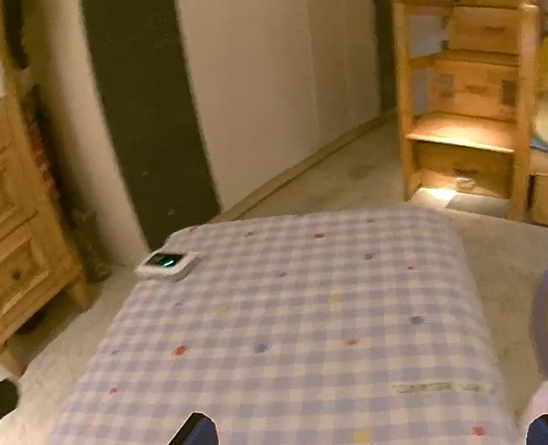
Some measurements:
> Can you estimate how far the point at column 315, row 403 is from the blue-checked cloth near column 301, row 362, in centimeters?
5.3 cm
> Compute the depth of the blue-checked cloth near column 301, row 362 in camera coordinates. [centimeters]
37.0 cm
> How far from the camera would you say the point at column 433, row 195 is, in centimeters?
157.0 cm
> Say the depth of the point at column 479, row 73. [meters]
1.458 m
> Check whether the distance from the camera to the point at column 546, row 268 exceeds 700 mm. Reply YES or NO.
YES
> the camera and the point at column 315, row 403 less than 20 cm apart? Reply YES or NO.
NO
